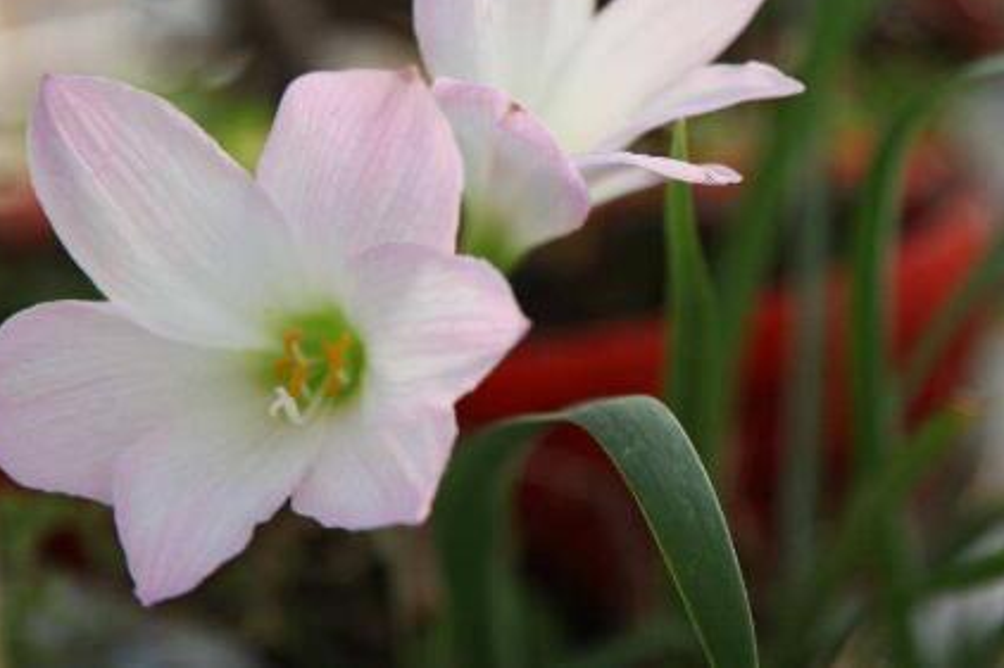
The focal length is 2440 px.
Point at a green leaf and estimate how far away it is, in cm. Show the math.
Pixel: (693, 324)
Edge pixels: (674, 127), (712, 474)
Size in the image = √((712 − 674)² + (474 − 127)²) = 349 px
Real size ≈ 5.0 cm
Depth = focal length × real size ÷ size in the image = 2440 × 5.0 ÷ 349 = 35.0 cm
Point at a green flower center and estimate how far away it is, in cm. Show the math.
Pixel: (315, 364)
Edge pixels: (284, 417), (343, 317)
Size in the image = √((343 − 284)² + (417 − 317)²) = 116 px
Real size ≈ 1.5 cm
Depth = focal length × real size ÷ size in the image = 2440 × 1.5 ÷ 116 = 31.6 cm
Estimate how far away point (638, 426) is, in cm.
28.6
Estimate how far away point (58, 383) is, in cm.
29.1
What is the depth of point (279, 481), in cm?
29.3
